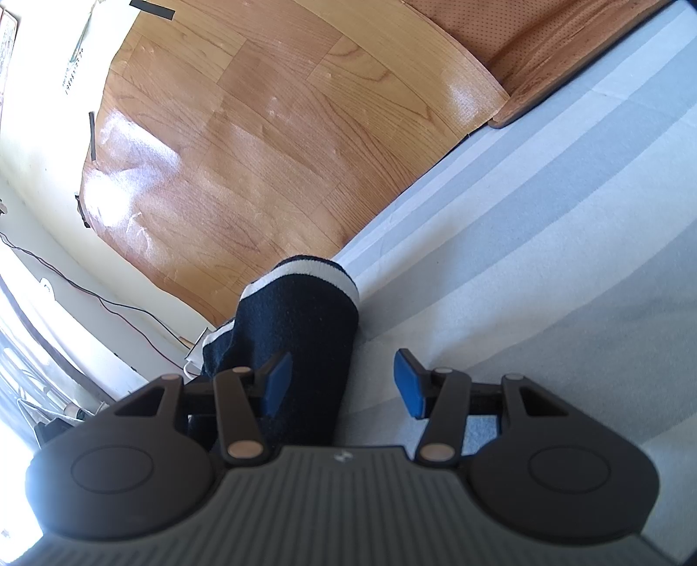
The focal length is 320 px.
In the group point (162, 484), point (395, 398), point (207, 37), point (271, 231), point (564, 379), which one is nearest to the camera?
point (162, 484)

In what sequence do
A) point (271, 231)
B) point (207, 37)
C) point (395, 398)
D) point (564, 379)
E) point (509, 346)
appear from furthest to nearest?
point (271, 231) > point (207, 37) > point (395, 398) > point (509, 346) > point (564, 379)

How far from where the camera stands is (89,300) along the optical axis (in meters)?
0.672

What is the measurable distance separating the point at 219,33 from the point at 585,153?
47.9cm

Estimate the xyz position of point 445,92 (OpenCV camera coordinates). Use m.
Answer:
(0.133, -0.229, 0.337)

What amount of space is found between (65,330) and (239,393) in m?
0.974

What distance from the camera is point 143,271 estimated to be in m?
0.654

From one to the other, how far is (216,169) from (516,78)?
0.463 m

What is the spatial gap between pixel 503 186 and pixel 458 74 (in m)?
0.216

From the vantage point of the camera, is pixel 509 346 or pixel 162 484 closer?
pixel 162 484

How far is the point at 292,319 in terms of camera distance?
7.65 inches

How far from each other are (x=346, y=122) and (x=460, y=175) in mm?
195

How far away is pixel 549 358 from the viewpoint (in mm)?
95

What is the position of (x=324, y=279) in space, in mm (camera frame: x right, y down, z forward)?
(-10, 2, 219)

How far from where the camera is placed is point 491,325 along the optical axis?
13.2cm

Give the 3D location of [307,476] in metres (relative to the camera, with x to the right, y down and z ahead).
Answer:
(-0.005, 0.034, 0.047)

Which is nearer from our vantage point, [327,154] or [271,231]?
[327,154]

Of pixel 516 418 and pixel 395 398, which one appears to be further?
pixel 395 398

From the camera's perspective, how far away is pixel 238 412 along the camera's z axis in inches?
2.77

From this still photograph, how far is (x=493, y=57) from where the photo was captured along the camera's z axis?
288 mm

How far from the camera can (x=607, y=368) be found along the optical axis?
0.234ft

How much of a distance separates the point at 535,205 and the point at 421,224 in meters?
0.136

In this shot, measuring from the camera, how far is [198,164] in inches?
18.95
